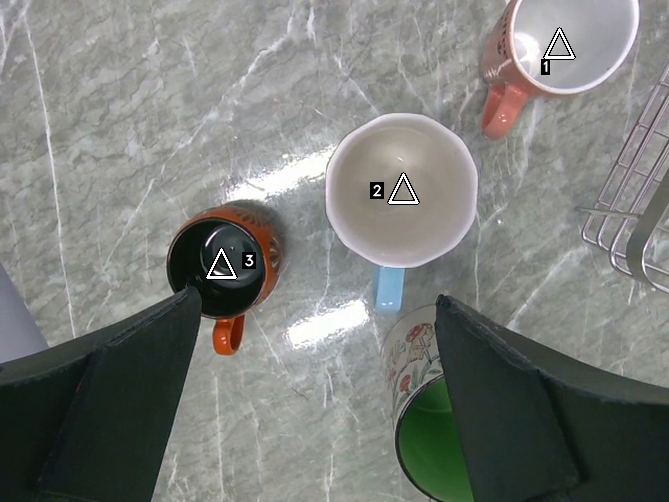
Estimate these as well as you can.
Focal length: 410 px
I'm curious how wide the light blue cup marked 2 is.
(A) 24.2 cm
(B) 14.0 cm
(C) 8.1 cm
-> C
